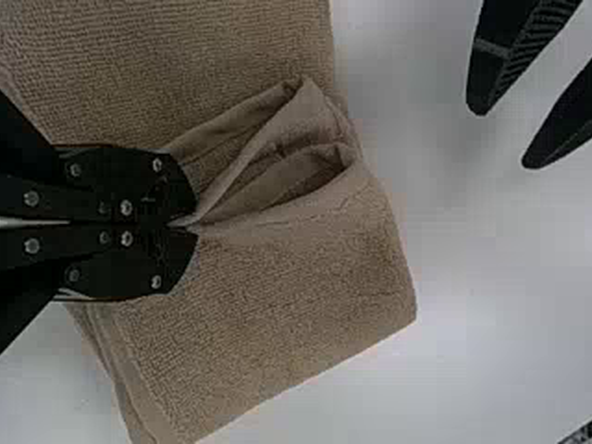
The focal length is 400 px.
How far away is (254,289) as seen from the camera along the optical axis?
0.22 meters

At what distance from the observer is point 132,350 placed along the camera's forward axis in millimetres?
207

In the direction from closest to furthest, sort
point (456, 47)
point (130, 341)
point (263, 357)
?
point (130, 341), point (263, 357), point (456, 47)

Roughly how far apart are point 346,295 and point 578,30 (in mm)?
300

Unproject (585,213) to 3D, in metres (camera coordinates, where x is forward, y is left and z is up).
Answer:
(0.357, -0.276, 0.008)

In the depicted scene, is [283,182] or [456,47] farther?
[456,47]

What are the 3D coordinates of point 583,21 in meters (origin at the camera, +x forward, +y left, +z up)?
(0.315, -0.242, 0.170)

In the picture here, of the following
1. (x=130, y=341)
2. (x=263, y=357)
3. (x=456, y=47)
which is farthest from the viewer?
(x=456, y=47)

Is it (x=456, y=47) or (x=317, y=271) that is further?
(x=456, y=47)

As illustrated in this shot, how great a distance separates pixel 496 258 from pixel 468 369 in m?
0.10

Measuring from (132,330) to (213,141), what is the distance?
0.10 meters

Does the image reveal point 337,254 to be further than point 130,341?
Yes

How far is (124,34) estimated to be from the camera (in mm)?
198

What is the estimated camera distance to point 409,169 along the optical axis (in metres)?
0.28

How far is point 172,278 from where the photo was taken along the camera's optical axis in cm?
18.0

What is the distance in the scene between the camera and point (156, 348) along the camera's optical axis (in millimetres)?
210

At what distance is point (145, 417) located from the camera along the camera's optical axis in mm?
212

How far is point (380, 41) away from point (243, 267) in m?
0.17

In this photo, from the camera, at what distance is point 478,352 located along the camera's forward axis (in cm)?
33.9

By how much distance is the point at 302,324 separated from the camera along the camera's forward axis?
0.23m

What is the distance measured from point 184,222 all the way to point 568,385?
16.90 inches

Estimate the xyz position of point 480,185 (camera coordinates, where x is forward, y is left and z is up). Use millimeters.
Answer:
(307, -146, 29)

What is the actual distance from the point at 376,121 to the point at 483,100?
0.242 ft
